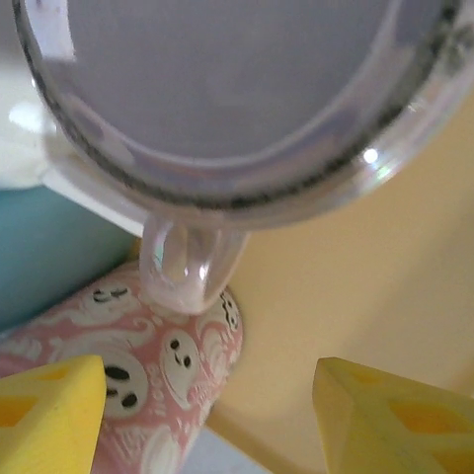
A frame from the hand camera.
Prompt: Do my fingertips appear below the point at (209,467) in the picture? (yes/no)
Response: no

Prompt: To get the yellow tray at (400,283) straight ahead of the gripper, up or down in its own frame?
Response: down

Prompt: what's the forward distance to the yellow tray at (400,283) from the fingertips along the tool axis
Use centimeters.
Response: 7.9

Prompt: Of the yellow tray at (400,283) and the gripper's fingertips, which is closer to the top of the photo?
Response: the yellow tray at (400,283)

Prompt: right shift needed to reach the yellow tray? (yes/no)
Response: yes

